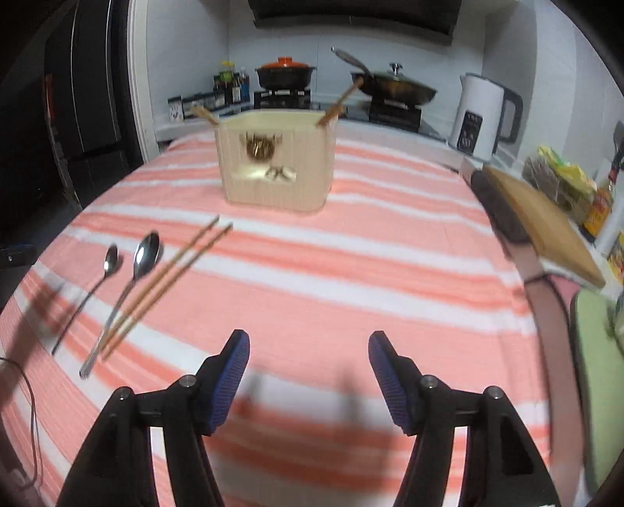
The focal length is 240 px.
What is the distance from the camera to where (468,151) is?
471mm

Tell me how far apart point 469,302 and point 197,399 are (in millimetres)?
269

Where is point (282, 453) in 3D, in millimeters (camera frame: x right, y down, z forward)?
(-18, 129, 131)

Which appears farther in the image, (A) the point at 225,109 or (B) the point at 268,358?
(A) the point at 225,109

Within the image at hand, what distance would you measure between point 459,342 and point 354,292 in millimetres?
120

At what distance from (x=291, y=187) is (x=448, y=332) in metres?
0.252

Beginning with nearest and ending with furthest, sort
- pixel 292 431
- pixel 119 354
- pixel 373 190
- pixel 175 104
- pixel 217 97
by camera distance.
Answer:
pixel 292 431 → pixel 119 354 → pixel 373 190 → pixel 175 104 → pixel 217 97

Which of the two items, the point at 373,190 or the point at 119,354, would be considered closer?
the point at 119,354

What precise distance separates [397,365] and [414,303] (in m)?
0.158

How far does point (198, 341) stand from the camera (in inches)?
7.46

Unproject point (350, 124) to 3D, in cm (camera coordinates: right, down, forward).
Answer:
(11.4, -38.3, 54.7)

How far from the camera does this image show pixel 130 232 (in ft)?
0.970

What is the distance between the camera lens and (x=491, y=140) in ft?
1.377

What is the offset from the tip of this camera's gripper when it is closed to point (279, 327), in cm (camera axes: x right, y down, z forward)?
(-2.7, 1.4, 7.6)

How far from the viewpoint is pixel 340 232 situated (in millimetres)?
299

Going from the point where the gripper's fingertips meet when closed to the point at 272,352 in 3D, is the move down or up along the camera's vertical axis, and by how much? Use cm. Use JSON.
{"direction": "down", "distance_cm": 3.2}

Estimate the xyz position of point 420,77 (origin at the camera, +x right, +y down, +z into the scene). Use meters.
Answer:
(0.506, -0.865, 0.732)

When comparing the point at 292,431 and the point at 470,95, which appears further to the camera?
the point at 470,95

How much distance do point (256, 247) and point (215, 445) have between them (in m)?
0.213

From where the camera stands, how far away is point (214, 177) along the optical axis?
41.0cm

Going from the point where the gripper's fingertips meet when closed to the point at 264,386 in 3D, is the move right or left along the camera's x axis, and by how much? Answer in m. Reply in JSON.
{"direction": "left", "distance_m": 0.035}

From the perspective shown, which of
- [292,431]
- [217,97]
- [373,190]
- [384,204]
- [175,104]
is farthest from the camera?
[217,97]

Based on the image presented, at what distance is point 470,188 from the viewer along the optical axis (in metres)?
0.427

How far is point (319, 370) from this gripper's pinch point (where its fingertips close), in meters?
0.066

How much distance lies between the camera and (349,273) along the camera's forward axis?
251mm

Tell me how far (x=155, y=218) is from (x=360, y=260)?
31.4 cm

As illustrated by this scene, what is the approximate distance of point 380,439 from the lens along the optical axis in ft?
0.453
